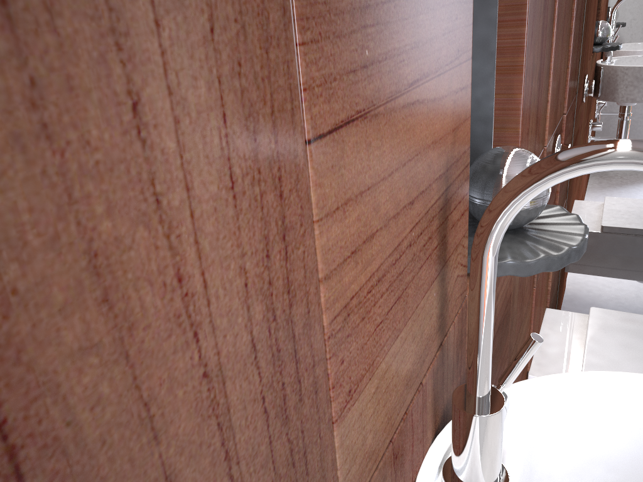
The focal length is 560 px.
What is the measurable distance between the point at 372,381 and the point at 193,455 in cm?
18

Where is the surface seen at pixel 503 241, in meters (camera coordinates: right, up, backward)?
(0.22, 0.00, -0.66)

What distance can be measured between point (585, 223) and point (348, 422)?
1.61 meters

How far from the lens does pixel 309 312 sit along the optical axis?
0.88ft

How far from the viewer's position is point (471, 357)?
43cm

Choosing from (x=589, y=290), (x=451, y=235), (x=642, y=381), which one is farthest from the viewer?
(x=589, y=290)

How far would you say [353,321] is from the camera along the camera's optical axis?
32cm

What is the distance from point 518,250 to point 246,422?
0.49 metres

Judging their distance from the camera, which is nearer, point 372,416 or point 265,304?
point 265,304

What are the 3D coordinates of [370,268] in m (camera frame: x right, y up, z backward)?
(0.03, -0.02, -0.34)

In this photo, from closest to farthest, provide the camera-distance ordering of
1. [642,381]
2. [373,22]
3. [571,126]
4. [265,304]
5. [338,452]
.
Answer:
[265,304] → [373,22] → [338,452] → [642,381] → [571,126]

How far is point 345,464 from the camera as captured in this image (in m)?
0.33

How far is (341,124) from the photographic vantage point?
28cm

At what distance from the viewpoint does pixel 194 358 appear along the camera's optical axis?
0.19 metres

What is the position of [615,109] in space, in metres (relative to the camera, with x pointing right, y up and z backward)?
(0.83, 0.37, -1.57)

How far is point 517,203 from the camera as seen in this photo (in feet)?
1.20

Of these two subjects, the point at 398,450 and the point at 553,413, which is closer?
the point at 398,450

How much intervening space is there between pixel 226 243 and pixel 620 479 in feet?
2.07

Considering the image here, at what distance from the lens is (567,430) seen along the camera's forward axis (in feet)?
2.01

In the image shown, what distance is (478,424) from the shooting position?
0.44m

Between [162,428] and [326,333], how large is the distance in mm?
121

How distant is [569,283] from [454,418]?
5.05 feet

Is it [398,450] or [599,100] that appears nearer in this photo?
[398,450]
